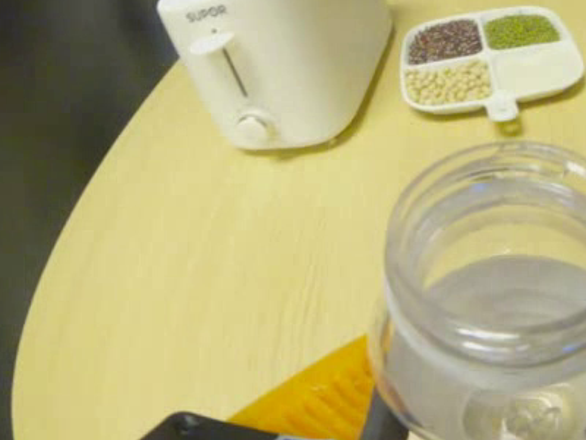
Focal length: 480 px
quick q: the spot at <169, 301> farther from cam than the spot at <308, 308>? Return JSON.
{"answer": true}
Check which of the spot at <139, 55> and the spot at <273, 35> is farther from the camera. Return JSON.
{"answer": "spot at <139, 55>"}
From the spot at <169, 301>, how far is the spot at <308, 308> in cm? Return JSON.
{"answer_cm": 11.6}
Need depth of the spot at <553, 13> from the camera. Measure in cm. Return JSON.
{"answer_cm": 35.6}
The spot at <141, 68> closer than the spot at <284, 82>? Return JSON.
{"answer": false}
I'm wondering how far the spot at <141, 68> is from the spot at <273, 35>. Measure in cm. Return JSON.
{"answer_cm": 51.5}
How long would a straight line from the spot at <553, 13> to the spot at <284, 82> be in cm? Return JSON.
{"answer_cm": 26.6}
